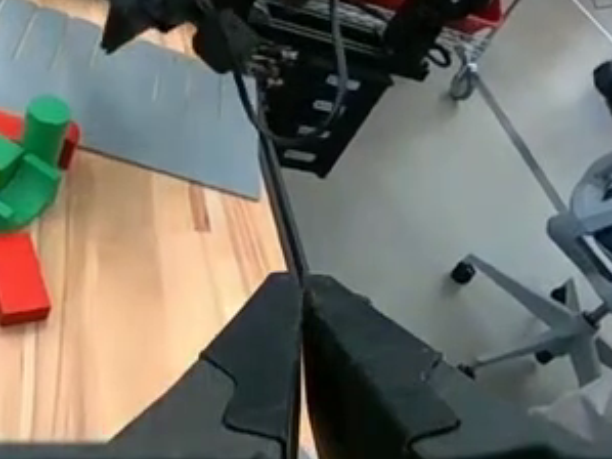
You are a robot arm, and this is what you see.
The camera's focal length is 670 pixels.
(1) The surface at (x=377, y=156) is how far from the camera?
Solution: From the viewpoint of this photo, the surface at (x=377, y=156) is 229.0 cm away.
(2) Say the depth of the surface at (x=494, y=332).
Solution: The camera sees the surface at (x=494, y=332) at a depth of 194.4 cm.
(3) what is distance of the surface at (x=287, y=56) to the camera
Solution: Relative to the camera, the surface at (x=287, y=56) sits at a depth of 80.3 cm.
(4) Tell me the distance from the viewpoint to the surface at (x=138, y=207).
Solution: The surface at (x=138, y=207) lies at roughly 50.2 cm from the camera.
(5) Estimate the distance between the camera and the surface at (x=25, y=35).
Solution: The image puts the surface at (x=25, y=35) at a depth of 57.0 cm.
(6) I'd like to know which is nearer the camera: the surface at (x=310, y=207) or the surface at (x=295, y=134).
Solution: The surface at (x=310, y=207) and the surface at (x=295, y=134) differ in depth, and the closer of them is the surface at (x=295, y=134).
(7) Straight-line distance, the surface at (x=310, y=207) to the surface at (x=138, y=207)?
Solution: The estimated distance from the surface at (x=138, y=207) to the surface at (x=310, y=207) is 144.6 cm.
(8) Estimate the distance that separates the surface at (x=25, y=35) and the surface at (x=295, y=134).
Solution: The surface at (x=25, y=35) and the surface at (x=295, y=134) sit about 41.2 cm from each other.
